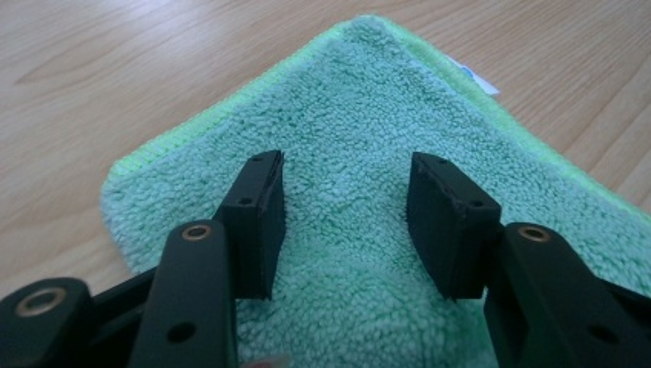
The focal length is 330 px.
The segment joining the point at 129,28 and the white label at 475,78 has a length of 0.146 m.
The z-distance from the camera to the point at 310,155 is 0.107 m.
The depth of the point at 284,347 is 0.084 m.
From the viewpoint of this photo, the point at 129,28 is 0.140 m away.
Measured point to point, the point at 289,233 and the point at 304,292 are 0.017 m apart.
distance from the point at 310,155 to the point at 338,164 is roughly 0.009 m
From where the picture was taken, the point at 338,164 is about 0.106 m away.
